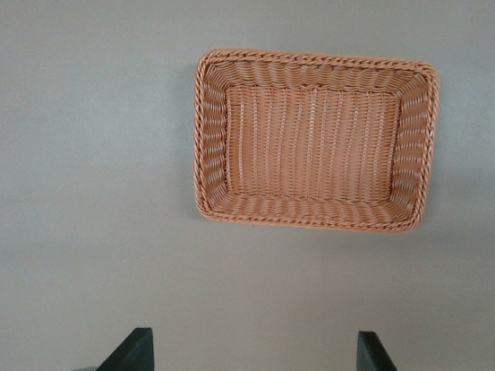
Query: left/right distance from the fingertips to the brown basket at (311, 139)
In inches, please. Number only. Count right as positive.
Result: 2.5
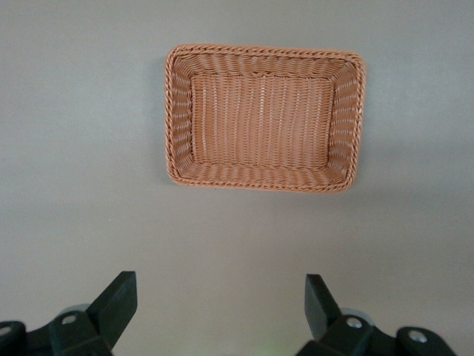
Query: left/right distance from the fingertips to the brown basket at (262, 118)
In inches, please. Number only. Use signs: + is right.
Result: 2.2
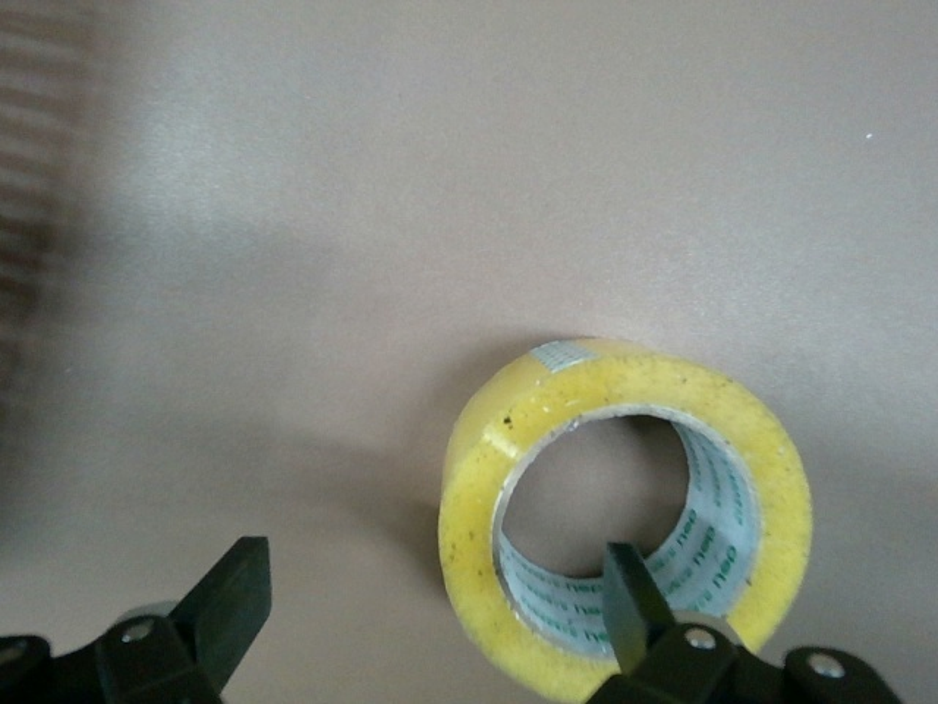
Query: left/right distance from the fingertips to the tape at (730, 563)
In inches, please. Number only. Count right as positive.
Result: 3.6
